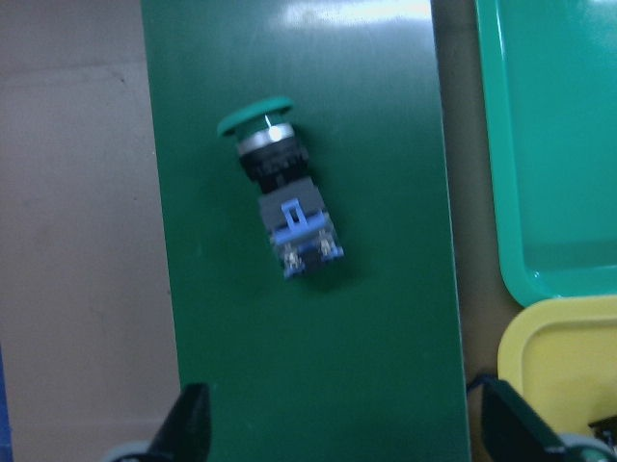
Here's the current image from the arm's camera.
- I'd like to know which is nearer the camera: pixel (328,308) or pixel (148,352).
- pixel (328,308)
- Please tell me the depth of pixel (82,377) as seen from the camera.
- 12.3 inches
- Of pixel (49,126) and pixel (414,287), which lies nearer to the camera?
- pixel (414,287)
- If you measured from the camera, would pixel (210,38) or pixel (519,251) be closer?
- pixel (210,38)
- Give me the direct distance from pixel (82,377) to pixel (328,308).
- 7.8 inches
